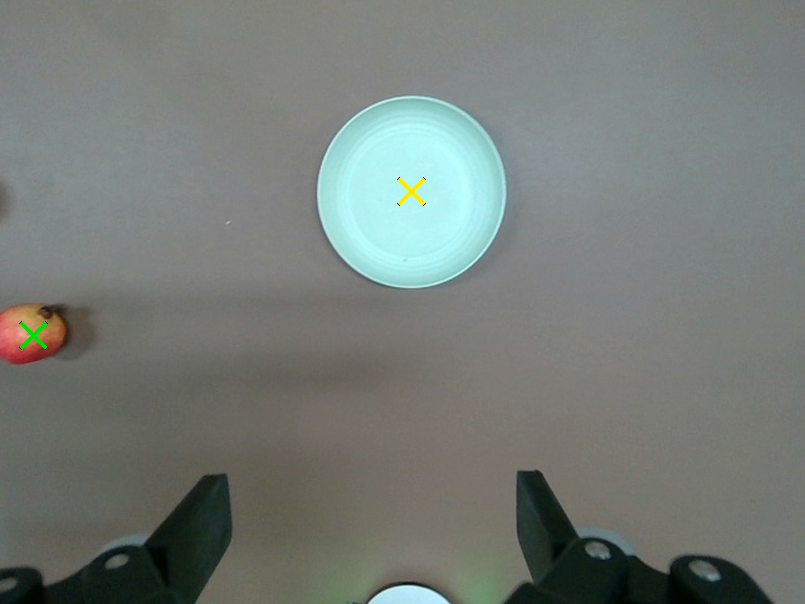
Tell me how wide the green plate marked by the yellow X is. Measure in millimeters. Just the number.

229

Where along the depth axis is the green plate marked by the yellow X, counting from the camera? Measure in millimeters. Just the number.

601

